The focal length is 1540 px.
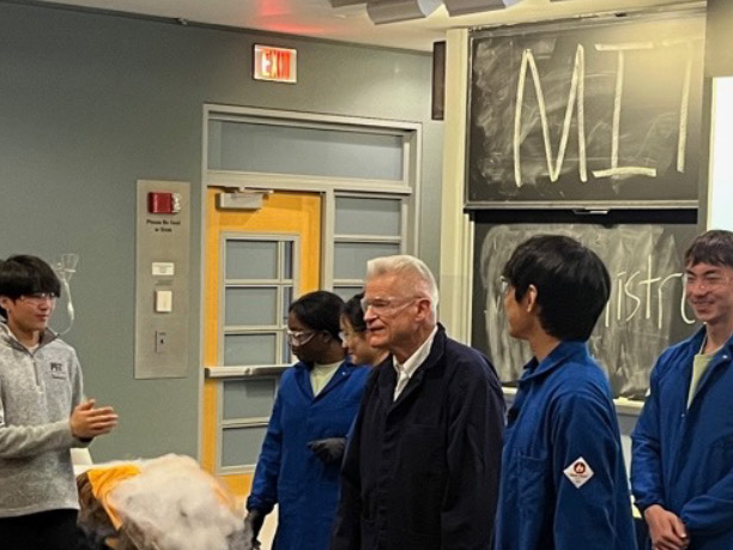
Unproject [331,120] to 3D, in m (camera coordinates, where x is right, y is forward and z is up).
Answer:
(-0.22, 9.53, 0.95)

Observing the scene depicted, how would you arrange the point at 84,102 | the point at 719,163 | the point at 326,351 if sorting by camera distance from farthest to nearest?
the point at 84,102, the point at 719,163, the point at 326,351

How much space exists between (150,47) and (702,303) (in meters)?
5.26

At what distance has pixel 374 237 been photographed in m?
9.91

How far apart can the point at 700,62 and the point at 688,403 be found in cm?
348

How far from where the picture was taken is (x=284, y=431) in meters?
4.83

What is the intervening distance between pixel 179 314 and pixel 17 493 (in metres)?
4.53

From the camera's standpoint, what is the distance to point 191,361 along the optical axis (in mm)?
8995

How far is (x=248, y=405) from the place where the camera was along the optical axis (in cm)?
941

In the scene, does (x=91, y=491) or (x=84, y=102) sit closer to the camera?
(x=91, y=491)

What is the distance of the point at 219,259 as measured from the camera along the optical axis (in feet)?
30.2

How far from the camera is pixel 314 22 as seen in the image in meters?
8.83

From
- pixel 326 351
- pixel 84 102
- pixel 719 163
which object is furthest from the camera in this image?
pixel 84 102

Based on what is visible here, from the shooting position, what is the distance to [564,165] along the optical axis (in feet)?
25.9

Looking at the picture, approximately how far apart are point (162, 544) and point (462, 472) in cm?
185

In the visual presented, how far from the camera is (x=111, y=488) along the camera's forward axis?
5.05 m

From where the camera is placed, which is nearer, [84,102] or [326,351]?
[326,351]

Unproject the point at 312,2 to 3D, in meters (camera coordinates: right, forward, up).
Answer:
(-0.28, 8.12, 1.42)

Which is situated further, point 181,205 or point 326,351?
point 181,205

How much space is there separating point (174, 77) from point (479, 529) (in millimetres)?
5932

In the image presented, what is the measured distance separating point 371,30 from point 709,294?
5.28 metres

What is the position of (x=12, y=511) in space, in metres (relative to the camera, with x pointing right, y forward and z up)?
(-1.01, 4.43, -0.67)

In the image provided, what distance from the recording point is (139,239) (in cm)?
876
